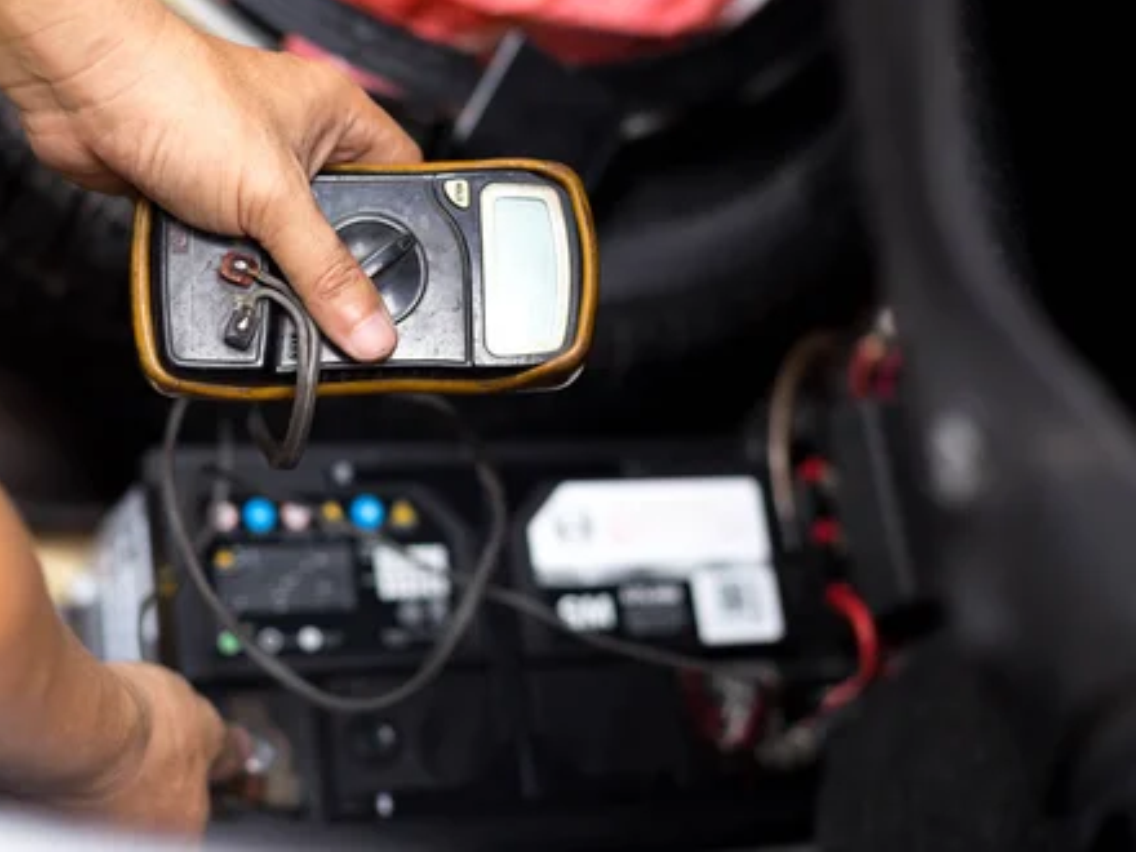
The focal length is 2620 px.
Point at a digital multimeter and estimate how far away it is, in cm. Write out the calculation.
Location: (427, 269)
Endpoints: (138, 321), (592, 259)
Size in pixels = sqrt((592 - 138)^2 + (321 - 259)^2) = 458 px
Real size: about 18.8 cm
Depth = focal length * real size / size in pixels = 2620 * 18.8 / 458 = 107.5 cm
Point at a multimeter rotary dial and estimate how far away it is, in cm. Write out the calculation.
Location: (388, 262)
Endpoints: (357, 218), (416, 305)
Size in pixels = sqrt((416 - 357)^2 + (305 - 218)^2) = 105 px
Real size: about 4.4 cm
Depth = focal length * real size / size in pixels = 2620 * 4.4 / 105 = 109.8 cm
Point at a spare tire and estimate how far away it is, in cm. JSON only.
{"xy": [659, 246], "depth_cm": 146.7}
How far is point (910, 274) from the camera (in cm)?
114.8
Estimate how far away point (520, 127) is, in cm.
134.0
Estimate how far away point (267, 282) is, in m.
1.060
